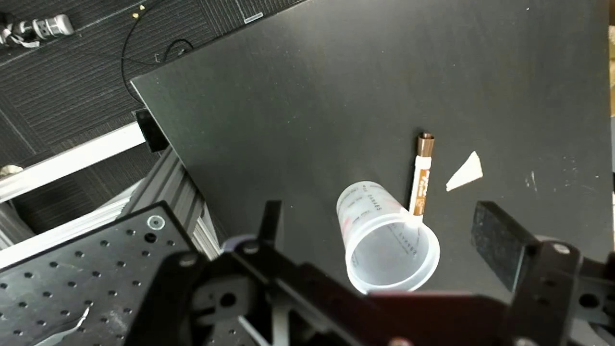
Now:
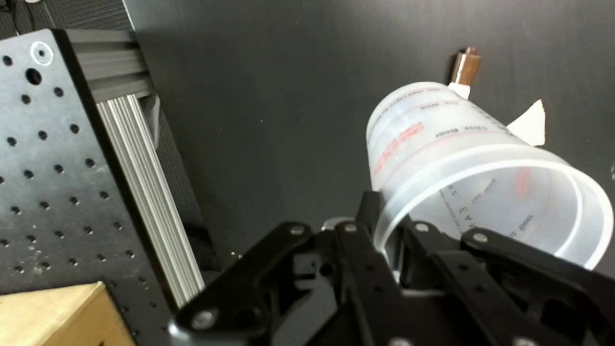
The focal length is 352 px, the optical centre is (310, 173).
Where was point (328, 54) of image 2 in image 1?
[331, 153]
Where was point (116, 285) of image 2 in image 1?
out of view
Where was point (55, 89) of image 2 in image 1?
[168, 242]
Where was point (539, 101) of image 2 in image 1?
[474, 152]
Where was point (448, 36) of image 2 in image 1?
[410, 126]
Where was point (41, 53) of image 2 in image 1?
[155, 222]
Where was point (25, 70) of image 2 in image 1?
[144, 235]
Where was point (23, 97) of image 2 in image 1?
[143, 252]
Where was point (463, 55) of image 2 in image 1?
[422, 139]
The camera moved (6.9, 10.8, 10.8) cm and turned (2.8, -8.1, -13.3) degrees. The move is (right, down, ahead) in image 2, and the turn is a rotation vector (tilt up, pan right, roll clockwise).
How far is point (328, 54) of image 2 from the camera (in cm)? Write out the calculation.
Same point in image 1: (331, 153)
Lens distortion: small
Corrected for the turn = (331, 153) rotated by (-2.8, 8.1, 13.3) degrees = (383, 181)
Shift in y = 181 - 54 = 127 px
Pixels from centre = 181 - 173 = 8 px
Depth = (focal length * move down - pixels from centre * move ahead) / shift = (352 * 10.8 - 8 * 10.8) / 127 = (3801.6 - 86.4) / 127 = 3715.2 / 127 = 29.3 cm
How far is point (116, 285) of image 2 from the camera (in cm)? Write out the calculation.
Same point in image 1: out of view, so can't triangulate
Depth by eye ≈ 28.9 cm
